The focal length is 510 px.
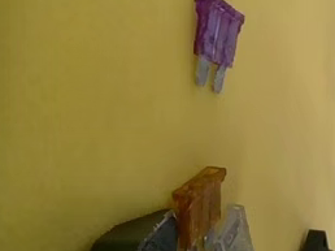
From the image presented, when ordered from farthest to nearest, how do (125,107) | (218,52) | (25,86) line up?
(218,52), (125,107), (25,86)

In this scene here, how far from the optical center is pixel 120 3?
0.302 ft

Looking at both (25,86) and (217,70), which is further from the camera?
(217,70)

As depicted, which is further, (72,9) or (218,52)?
(218,52)

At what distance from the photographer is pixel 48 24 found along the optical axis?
0.08 meters

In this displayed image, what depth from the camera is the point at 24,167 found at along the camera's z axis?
0.232 ft

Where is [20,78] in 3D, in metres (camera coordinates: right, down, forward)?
(-0.019, -0.006, 0.071)

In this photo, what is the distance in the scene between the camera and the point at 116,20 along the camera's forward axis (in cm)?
9.1

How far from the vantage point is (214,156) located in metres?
0.13

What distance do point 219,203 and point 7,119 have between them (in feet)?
0.21

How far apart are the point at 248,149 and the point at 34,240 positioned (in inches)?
3.58

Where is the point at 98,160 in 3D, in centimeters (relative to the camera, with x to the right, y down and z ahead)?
(-1.1, 0.6, 8.5)

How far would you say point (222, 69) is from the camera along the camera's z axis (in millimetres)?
126

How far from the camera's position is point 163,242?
0.261 feet

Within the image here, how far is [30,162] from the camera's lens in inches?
2.83

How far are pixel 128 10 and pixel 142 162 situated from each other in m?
0.03

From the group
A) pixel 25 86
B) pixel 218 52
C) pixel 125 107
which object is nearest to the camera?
pixel 25 86

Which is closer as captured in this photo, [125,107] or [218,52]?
[125,107]

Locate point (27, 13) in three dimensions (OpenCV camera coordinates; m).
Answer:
(-0.018, -0.015, 0.073)

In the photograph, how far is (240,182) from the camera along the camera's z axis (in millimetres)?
146

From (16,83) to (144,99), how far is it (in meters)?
0.03
